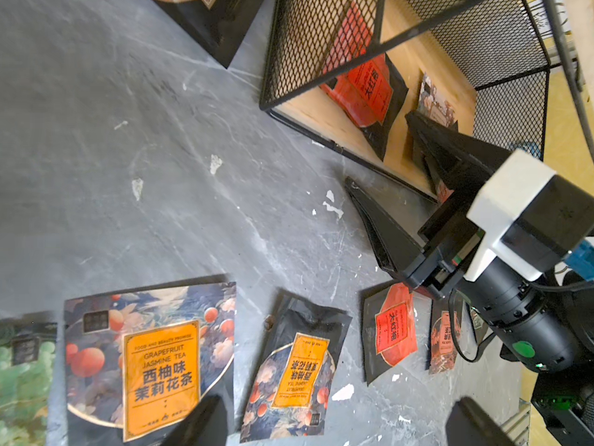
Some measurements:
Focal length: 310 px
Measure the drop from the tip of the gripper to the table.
approx. 11.6 cm
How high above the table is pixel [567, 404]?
approx. 14.6 cm
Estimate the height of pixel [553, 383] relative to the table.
approx. 13.6 cm
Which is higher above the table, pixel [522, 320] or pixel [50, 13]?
pixel [522, 320]
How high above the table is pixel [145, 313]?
approx. 0.0 cm
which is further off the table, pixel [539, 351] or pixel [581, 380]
pixel [581, 380]
